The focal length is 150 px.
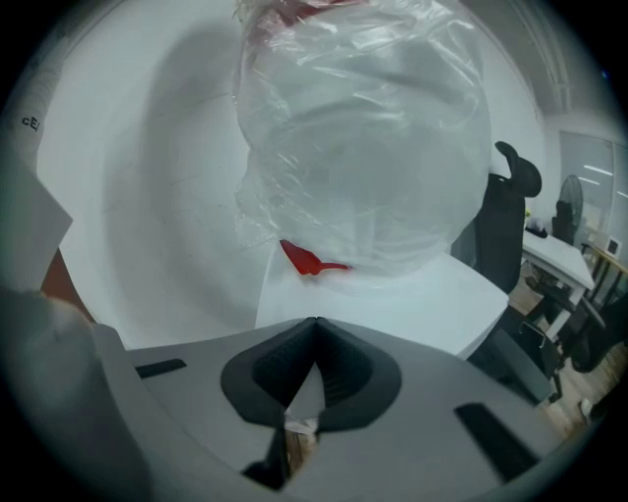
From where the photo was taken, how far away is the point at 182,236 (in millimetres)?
261

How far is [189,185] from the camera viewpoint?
0.232 metres

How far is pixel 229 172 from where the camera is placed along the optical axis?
24.0cm

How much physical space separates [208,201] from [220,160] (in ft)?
0.275

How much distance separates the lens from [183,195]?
23.5 centimetres

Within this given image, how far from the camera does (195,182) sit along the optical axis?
0.764 ft

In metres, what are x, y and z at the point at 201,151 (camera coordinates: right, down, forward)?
(-0.220, -0.190, 0.214)

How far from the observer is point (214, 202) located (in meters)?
0.254

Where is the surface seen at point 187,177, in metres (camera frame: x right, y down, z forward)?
(-0.255, -0.143, 0.225)

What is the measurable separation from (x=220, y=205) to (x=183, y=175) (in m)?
0.104

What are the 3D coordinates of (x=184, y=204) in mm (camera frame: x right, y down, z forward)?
(-270, -93, 242)

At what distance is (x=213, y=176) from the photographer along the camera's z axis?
23.7 cm

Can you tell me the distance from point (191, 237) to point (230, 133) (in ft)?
0.742

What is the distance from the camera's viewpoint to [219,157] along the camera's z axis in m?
0.226

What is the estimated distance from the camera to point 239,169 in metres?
0.242

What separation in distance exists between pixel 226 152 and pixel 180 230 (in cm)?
19.4
